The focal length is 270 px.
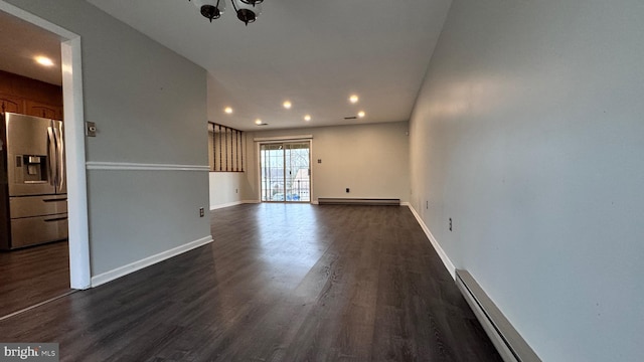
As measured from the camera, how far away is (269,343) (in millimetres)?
1329

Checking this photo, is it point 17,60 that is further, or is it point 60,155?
point 60,155

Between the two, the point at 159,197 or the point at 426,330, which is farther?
the point at 159,197

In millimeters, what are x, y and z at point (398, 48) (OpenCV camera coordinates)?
(809, -1391, 2828)

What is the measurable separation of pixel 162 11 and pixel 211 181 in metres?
5.05

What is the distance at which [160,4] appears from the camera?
2066 millimetres

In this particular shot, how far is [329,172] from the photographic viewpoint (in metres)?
7.48

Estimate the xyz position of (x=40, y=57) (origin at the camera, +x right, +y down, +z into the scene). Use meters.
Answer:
(-2.95, -1.29, 2.82)

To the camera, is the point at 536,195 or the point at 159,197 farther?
the point at 159,197

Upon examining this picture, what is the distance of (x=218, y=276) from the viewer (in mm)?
2232

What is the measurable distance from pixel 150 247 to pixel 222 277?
0.91m

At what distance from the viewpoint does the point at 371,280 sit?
6.88 feet

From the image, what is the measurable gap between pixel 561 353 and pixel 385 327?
760 mm

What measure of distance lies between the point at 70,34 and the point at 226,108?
326 centimetres

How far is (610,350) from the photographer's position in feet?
2.22

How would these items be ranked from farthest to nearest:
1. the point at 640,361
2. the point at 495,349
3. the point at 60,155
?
the point at 60,155
the point at 495,349
the point at 640,361

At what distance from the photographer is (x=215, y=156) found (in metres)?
7.68

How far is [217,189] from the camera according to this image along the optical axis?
23.0ft

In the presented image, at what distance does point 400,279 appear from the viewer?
2.11 m

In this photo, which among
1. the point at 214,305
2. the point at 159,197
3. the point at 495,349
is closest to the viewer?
the point at 495,349

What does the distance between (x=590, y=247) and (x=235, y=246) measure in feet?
9.91

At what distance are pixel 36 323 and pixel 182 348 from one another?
3.27ft

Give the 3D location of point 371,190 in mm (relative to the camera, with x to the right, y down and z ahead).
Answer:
(1334, 256, 7207)
